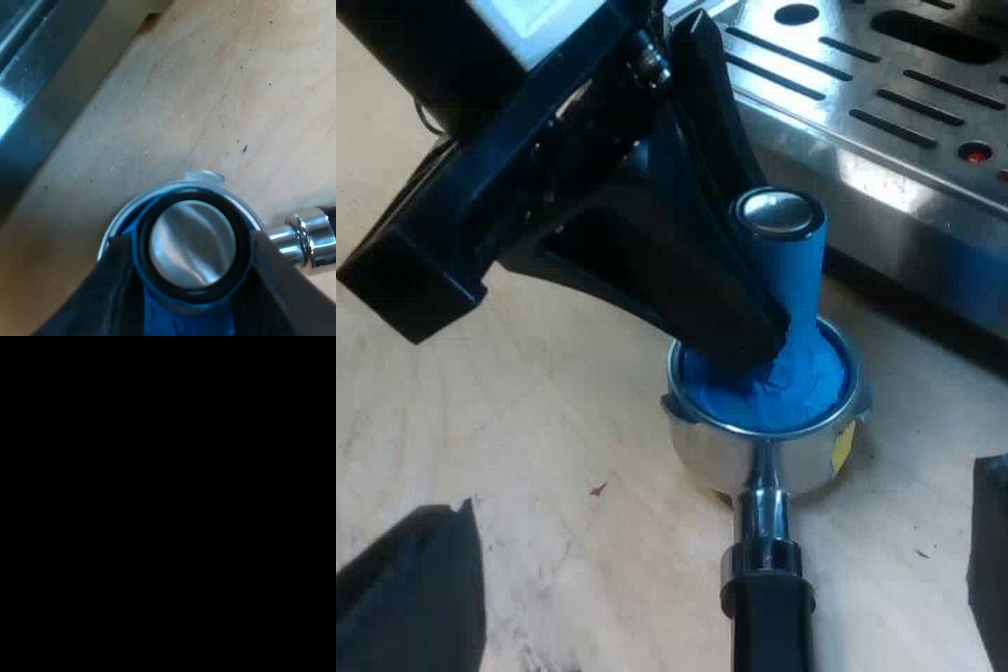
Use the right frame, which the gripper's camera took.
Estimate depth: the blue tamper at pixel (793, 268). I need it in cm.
21.5
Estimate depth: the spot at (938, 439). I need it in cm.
27.5
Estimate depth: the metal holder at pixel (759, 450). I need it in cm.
23.6
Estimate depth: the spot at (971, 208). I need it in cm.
26.6
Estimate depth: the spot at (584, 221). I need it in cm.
20.0
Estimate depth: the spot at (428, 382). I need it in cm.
32.9
